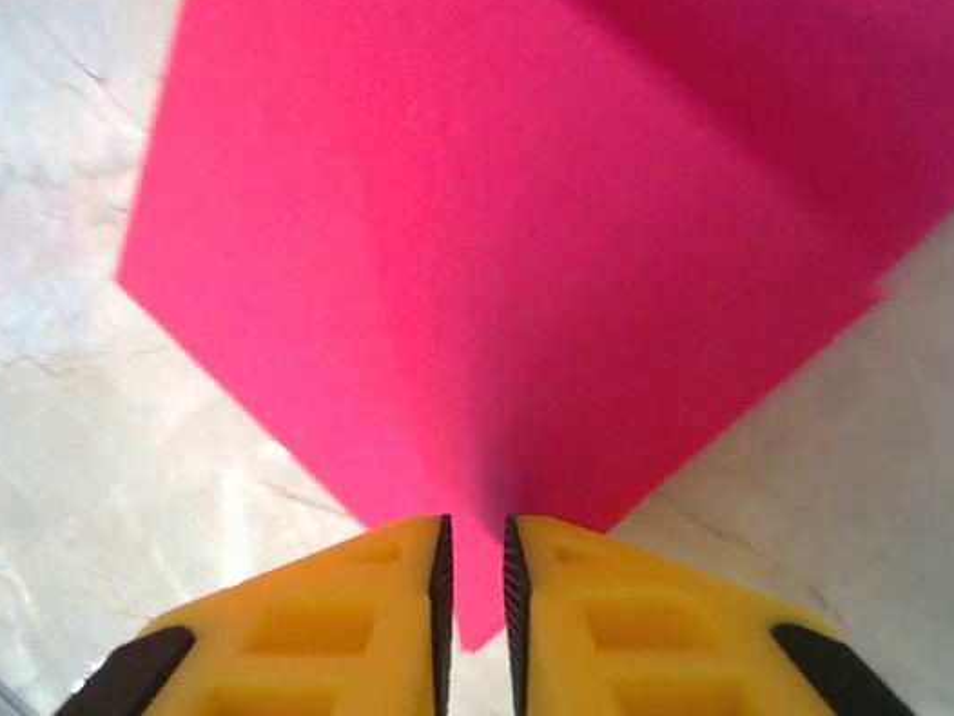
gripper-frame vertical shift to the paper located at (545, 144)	5.1 cm up
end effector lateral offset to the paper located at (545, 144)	0.7 cm to the right
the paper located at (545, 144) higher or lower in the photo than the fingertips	higher
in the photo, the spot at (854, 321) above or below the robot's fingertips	above
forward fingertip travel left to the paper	1.3 cm
